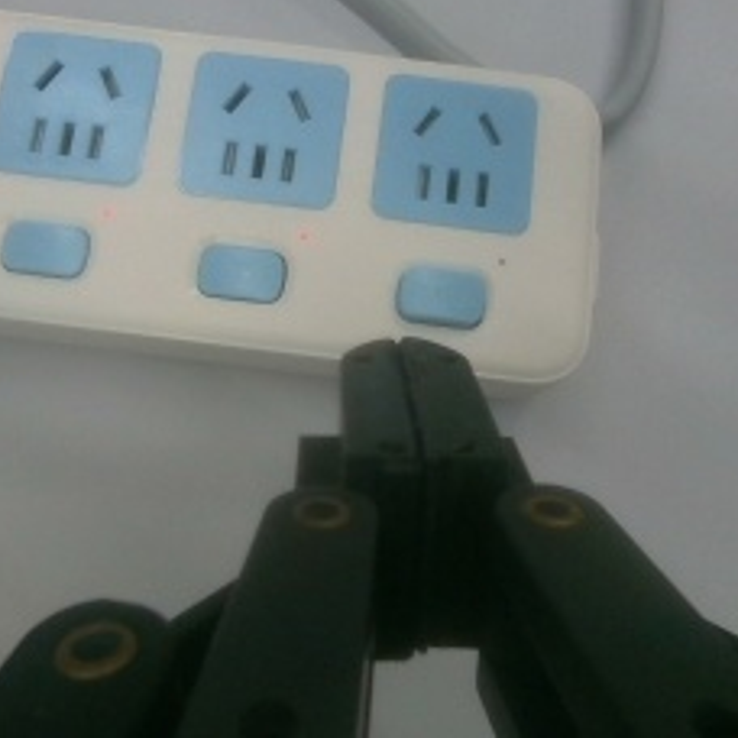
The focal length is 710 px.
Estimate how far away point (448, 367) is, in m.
0.11
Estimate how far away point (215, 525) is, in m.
0.17
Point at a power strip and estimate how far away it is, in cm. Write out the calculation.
Pixel: (205, 173)
Opposite edges: (192, 354), (231, 39)
Apparent span = sqrt((231 - 192)^2 + (354 - 39)^2) = 317 px
Actual span: about 7.2 cm
Distance = focal length * actual span / apparent span = 710 * 7.2 / 317 = 16.1 cm
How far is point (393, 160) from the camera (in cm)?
15.4
